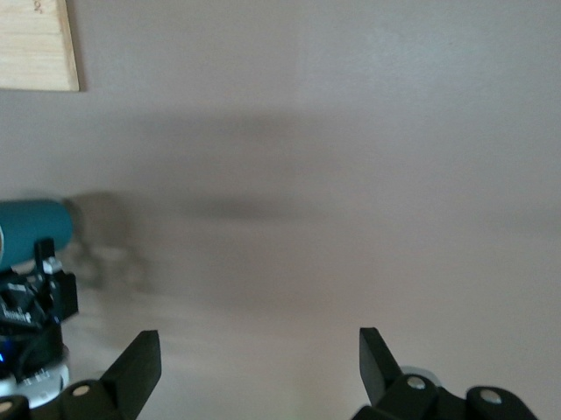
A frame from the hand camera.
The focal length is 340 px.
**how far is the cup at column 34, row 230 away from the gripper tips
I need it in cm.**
Roughly 38.6 centimetres.

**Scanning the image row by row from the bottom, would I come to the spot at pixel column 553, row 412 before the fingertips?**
Yes.

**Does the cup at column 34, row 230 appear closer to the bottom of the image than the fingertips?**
No.

